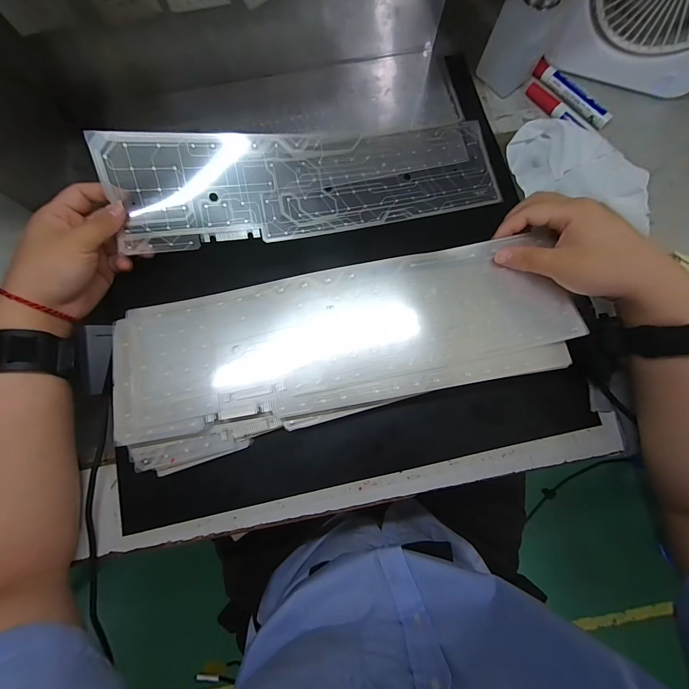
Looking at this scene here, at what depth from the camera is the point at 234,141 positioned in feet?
1.098

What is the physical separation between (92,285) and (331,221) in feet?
0.829

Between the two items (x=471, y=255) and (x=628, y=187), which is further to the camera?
(x=628, y=187)

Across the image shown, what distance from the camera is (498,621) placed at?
28.7 centimetres

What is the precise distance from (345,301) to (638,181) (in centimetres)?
36.5

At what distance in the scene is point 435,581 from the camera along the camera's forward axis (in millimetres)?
341

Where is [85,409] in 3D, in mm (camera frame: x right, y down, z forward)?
(-244, 61, 298)

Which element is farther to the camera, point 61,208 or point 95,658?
point 61,208

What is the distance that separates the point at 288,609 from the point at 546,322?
15.54 inches

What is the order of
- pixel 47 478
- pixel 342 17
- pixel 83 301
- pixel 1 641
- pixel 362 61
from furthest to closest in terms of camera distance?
pixel 362 61 → pixel 342 17 → pixel 83 301 → pixel 47 478 → pixel 1 641

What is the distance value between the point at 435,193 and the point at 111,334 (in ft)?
1.225

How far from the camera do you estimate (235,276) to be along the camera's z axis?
0.357 m

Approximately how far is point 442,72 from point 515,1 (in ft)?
0.297

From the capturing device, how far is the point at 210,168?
0.333m

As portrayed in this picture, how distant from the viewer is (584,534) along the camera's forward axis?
23.65 inches

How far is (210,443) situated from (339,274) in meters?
0.199

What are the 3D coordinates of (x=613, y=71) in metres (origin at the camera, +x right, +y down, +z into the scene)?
(0.330, -0.334, 0.388)

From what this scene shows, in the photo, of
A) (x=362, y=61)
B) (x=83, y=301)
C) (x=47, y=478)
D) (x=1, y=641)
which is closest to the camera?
(x=1, y=641)

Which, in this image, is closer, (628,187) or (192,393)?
(192,393)

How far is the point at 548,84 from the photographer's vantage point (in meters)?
0.396

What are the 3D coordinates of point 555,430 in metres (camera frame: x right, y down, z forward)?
(0.213, 0.087, 0.320)

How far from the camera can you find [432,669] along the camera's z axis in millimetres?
243

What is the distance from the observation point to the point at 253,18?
1.137 feet
